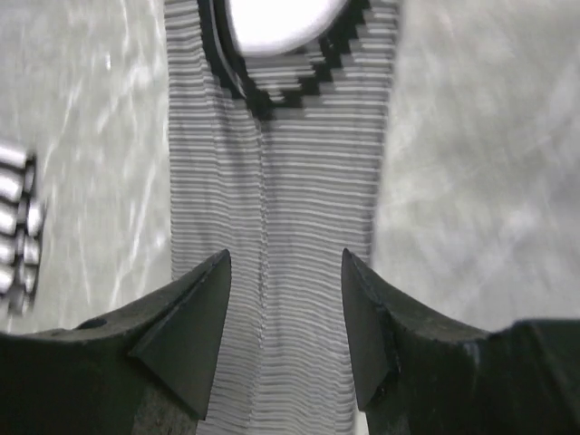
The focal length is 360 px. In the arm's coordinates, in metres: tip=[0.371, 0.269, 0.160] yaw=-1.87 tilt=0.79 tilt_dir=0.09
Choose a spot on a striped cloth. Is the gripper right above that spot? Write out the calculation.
Striped cloth: at (276, 189)
Spot straight below the gripper: (358, 212)
Error right in the image ≈ -0.070 m
Error up in the image ≈ 0.016 m
Image right, in the arm's axes = (cos(yaw), sin(yaw)) = (cos(-1.87), sin(-1.87)) = (-0.295, -0.956)
Image up, in the arm's axes = (-sin(yaw), cos(yaw)) = (0.956, -0.295)
Move = error right × image right + error up × image up = -0.070 × (-0.295, -0.956) + 0.016 × (0.956, -0.295) = (0.036, 0.062) m
New position = tip + move = (0.371, 0.269) + (0.036, 0.062) = (0.407, 0.331) m
Length of the move = √(0.036² + 0.062²) = 0.072 m
Lined up (within 0.02 m)? 0.072 ≥ 0.02, so no
